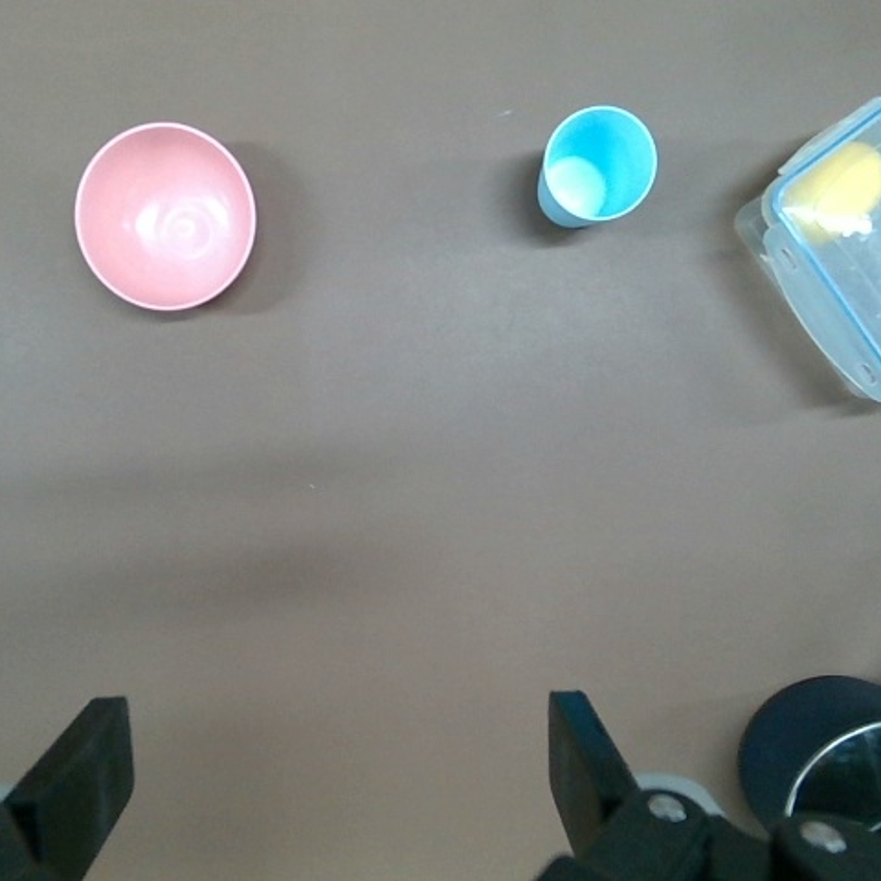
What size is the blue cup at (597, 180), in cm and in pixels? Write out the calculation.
Real size ≈ 8.8 cm
Edges: (597, 107), (597, 223)
Size in the image = 223 - 107 = 116 px
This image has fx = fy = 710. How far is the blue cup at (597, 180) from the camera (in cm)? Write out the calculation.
Depth = focal length * real size / size in the image = 710 * 8.8 / 116 = 53.9 cm
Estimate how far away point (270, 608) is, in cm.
60.2
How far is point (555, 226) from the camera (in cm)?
56.3
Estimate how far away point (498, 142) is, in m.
0.557
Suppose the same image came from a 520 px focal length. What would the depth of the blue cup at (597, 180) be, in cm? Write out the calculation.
Depth = focal length * real size / size in the image = 520 * 8.8 / 116 = 39.4 cm
